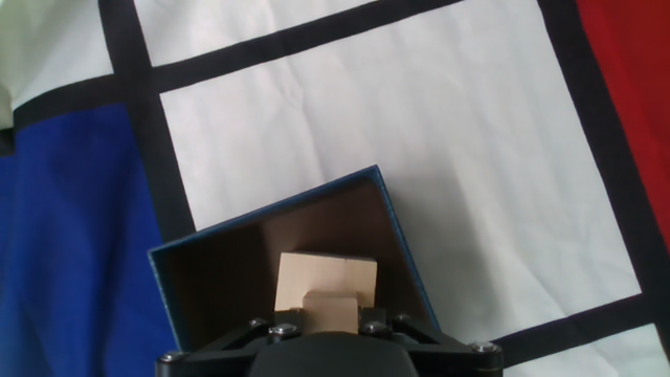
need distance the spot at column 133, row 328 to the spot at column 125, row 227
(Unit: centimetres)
7.3 centimetres

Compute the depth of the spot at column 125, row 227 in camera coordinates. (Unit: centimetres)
34.9 centimetres

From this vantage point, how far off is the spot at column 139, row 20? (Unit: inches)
14.5 inches

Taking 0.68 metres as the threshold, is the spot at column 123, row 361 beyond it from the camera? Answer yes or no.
no

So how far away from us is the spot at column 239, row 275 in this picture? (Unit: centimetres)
34.3 centimetres

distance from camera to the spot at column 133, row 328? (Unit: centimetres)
34.4 centimetres

